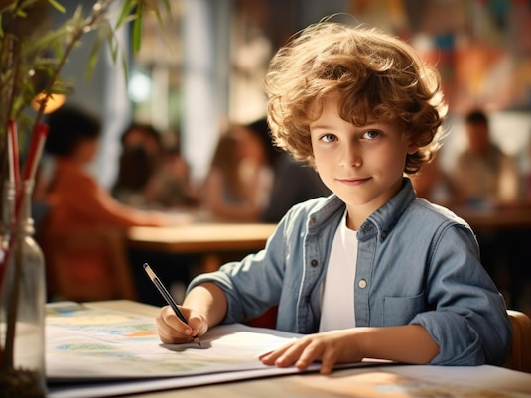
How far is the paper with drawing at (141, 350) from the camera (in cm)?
109.1
